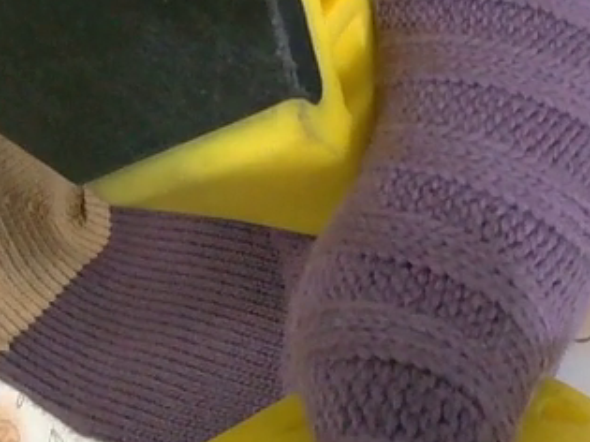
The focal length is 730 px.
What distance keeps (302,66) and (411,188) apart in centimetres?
1.7

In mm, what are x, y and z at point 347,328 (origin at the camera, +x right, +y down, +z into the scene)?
(5, 10, 70)

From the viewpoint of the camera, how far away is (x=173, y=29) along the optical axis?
74mm

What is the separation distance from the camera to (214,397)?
13.0 centimetres

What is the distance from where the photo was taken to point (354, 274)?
72mm

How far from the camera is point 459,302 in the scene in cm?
6.9

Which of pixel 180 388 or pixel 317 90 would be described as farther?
pixel 180 388

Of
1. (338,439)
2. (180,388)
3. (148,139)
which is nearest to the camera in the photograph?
(338,439)

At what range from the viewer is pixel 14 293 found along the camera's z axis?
0.162m

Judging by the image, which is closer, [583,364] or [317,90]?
[317,90]

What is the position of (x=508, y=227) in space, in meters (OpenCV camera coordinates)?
(0.022, 0.001, 0.073)

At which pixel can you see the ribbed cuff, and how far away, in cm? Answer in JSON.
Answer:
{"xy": [457, 274], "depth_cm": 7.0}

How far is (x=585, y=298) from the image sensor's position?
0.079 metres

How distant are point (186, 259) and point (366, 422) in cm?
8.3

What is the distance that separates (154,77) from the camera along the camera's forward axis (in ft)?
0.260

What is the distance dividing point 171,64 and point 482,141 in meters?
0.034

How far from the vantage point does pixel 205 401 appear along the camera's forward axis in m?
0.131
